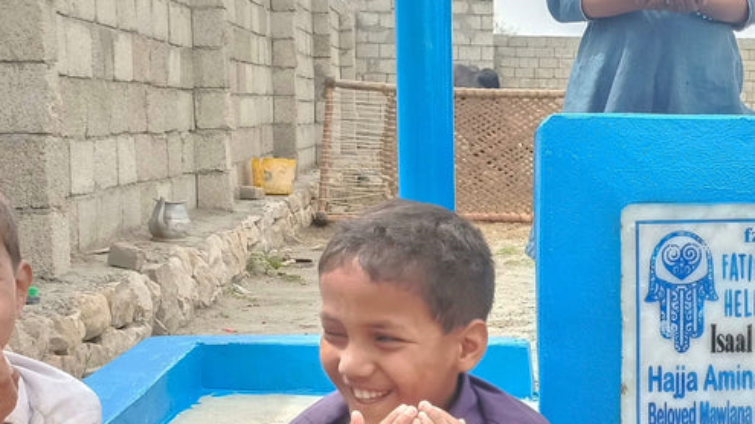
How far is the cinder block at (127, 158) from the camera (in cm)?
642.2
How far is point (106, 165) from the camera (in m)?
6.086
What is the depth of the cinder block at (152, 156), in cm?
694.9
